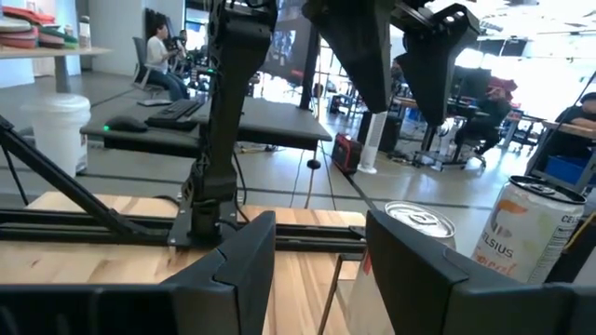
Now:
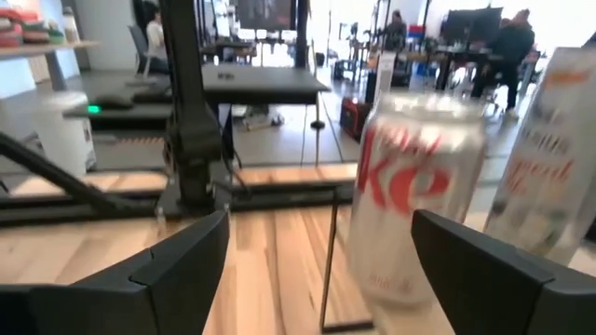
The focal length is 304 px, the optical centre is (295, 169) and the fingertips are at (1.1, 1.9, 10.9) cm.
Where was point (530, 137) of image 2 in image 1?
[488, 240]
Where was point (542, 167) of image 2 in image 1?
[495, 264]
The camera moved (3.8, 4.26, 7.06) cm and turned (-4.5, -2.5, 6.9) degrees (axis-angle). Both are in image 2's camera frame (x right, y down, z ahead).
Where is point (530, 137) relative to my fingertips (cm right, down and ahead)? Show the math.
Match in image 1: (488, 240)
Lens distortion: small
Corrected for the turn = (488, 240) rotated by (4.5, 2.5, -6.9) degrees = (510, 192)
Parallax in y = 192 - 137 = 55 px
Pixels from centre = 192 - 169 = 23 px
Depth = (focal length * move down - pixels from centre * move ahead) / parallax = (304 * 4.26 - 23 * 7.06) / 55 = (1295.04 - 162.38) / 55 = 1132.66 / 55 = 20.6 cm
Right of the camera ~ 16.1 cm
Down from the camera ~ -2.2 cm
From the fingertips = (right, down, depth) - fingertips = (16.1, -2.2, 20.6) - (1.1, 1.9, 10.9) = (15.0, -4.1, 9.7) cm
Between the fingers? no
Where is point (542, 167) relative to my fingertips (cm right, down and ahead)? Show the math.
Match in image 1: (495, 264)
Lens distortion: small
Corrected for the turn = (495, 264) rotated by (4.5, 2.5, -6.9) degrees = (519, 215)
Parallax in y = 215 - 167 = 48 px
Pixels from centre = 215 - 169 = 46 px
Depth = (focal length * move down - pixels from centre * move ahead) / parallax = (304 * 4.26 - 46 * 7.06) / 48 = (1295.04 - 324.76) / 48 = 970.28 / 48 = 20.2 cm
Right of the camera ~ 16.6 cm
Down from the camera ~ -0.1 cm
From the fingertips = (right, down, depth) - fingertips = (16.6, -0.1, 20.2) - (1.1, 1.9, 10.9) = (15.5, -2.0, 9.3) cm
Between the fingers? no
